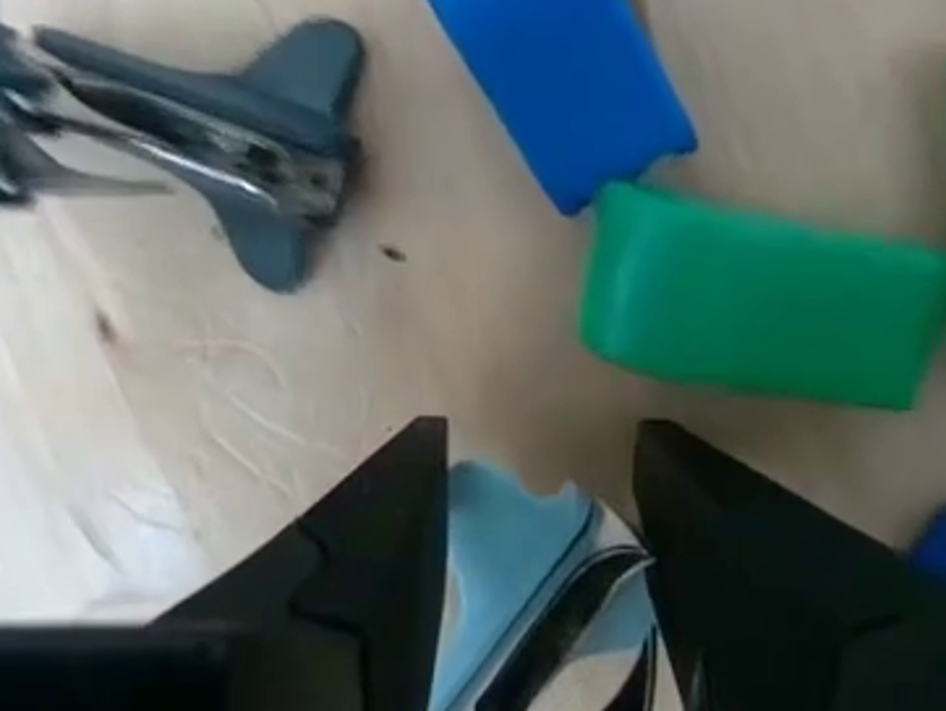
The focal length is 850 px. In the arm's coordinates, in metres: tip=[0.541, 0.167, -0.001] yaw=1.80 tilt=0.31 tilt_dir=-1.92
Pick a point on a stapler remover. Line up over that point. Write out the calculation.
Stapler remover: at (529, 605)
Where the gripper would land: (562, 449)
Error right in the picture: about -0.002 m
Error up in the picture: about -0.017 m
Picture right, in the arm's axes = (cos(yaw), sin(yaw)) = (cos(1.80), sin(1.80)) = (-0.227, 0.974)
Picture up, in the arm's axes = (-sin(yaw), cos(yaw)) = (-0.974, -0.227)
Move = error right * picture right + error up * picture up = -0.002 * (-0.227, 0.974) + (-0.017) * (-0.974, -0.227) = (0.017, 0.002) m
New position = tip + move = (0.541, 0.167) + (0.017, 0.002) = (0.558, 0.169) m
Length of the move = sqrt(0.017^2 + 0.002^2) = 0.017 m
Lined up already (within 0.02 m)? 0.017 < 0.02, so yes
